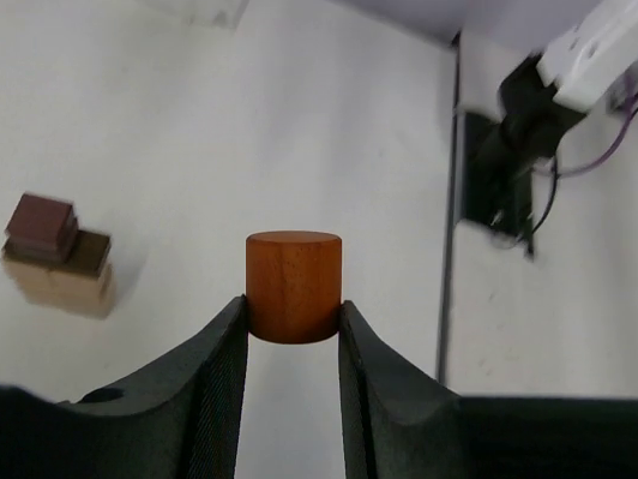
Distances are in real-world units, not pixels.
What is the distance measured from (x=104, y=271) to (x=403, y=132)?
41.8cm

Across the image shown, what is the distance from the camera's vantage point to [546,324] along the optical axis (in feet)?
1.733

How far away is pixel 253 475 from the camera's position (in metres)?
0.354

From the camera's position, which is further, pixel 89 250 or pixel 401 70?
pixel 401 70

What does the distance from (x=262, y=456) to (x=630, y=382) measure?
42.9 centimetres

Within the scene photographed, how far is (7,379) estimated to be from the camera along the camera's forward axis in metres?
0.334

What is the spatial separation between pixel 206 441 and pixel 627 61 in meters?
0.501

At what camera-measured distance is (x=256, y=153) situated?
0.519 meters

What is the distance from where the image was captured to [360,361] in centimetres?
9.3

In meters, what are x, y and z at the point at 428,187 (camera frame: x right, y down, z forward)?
(0.134, -0.063, 0.577)

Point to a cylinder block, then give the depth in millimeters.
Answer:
(294, 286), 133 millimeters

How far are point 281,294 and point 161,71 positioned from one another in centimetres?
48.4

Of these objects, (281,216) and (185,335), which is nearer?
(185,335)

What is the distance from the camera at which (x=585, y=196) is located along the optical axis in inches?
26.47

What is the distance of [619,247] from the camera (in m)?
0.638

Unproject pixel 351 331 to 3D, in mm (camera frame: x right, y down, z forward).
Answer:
(8, 22, 113)

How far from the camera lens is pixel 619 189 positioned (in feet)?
2.319

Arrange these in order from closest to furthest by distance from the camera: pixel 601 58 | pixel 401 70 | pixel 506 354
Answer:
1. pixel 601 58
2. pixel 506 354
3. pixel 401 70
